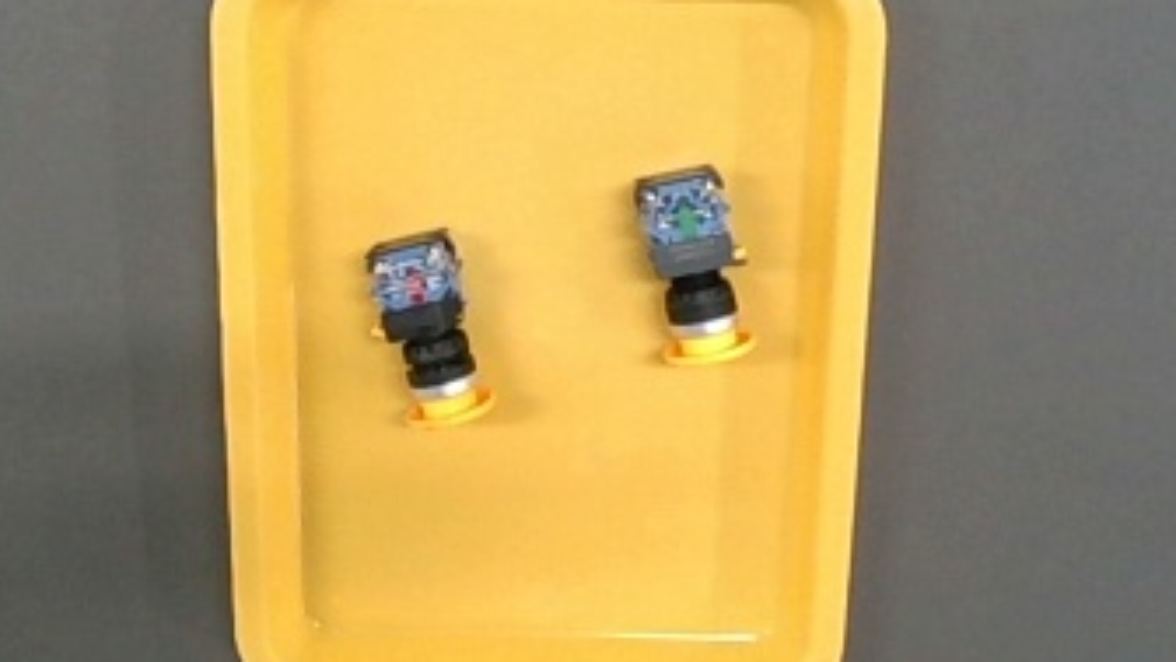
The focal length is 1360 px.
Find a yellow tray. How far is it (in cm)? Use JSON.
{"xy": [624, 544], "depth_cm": 60.7}
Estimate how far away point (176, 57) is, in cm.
56.5
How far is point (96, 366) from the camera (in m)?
0.60
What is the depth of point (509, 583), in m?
0.61
